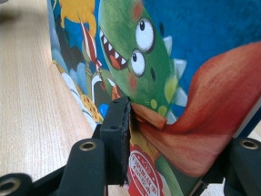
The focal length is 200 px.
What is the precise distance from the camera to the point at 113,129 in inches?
2.86

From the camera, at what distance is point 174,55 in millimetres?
66

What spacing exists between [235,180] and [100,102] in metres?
0.110

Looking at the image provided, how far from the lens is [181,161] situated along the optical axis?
7.4 centimetres

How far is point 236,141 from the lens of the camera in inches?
2.56

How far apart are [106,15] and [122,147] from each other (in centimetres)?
6.3

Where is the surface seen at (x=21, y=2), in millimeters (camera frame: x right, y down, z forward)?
(-201, -177, 374)

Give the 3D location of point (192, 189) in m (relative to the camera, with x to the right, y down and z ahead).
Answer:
(0.024, 0.035, 0.074)

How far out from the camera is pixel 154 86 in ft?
0.256

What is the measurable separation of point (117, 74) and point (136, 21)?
0.104 feet

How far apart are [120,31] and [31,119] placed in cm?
14.3

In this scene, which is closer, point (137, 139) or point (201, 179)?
point (201, 179)

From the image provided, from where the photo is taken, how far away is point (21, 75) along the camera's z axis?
0.234m

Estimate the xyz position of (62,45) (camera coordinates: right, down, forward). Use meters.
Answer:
(-0.068, -0.053, 0.202)

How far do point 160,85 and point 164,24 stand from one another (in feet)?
0.072

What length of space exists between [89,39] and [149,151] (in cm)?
8.8

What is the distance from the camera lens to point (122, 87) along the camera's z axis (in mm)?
102

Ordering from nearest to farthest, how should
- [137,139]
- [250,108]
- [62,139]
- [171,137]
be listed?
[250,108]
[171,137]
[137,139]
[62,139]

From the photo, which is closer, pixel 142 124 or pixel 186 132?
pixel 186 132

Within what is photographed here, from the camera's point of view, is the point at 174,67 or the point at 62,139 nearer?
the point at 174,67

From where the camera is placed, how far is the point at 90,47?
0.141 m

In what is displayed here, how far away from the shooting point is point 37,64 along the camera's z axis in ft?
0.811

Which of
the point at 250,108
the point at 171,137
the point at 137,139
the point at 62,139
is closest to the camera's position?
the point at 250,108
